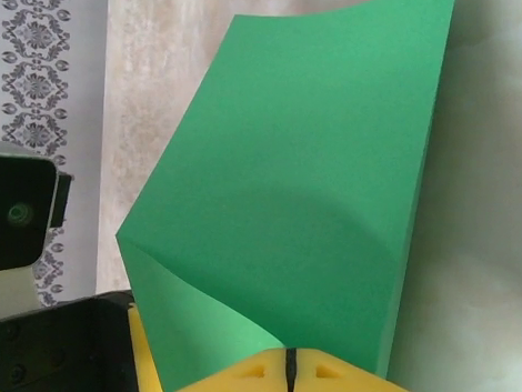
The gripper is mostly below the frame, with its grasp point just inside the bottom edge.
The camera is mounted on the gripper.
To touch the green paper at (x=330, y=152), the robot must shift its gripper 0 in right, 1 in up and 2 in forward.
